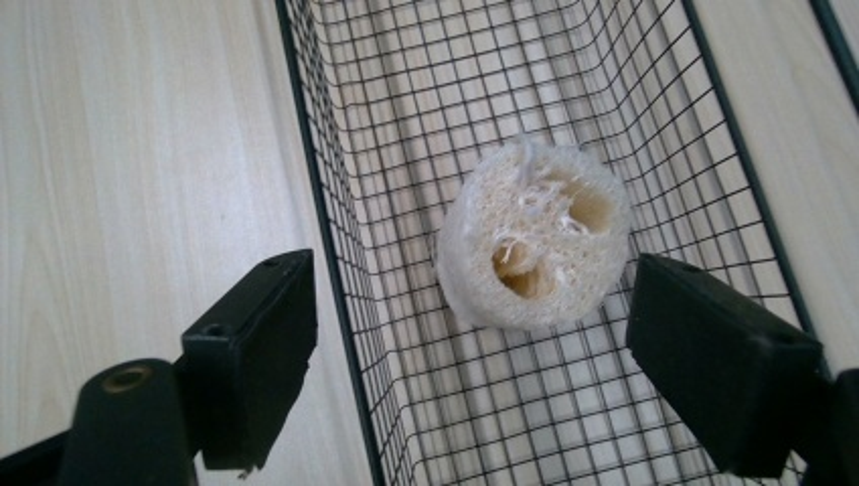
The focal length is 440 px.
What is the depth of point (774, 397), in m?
0.06
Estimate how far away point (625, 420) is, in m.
0.21
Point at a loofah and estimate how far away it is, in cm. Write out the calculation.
Pixel: (531, 231)
Edges: (527, 328), (541, 144)
Apparent size = sqrt((541 - 527)^2 + (328 - 144)^2) = 185 px
True size: about 5.9 cm
Depth = focal length * true size / apparent size = 440 * 5.9 / 185 = 14.0 cm
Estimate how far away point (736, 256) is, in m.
0.22
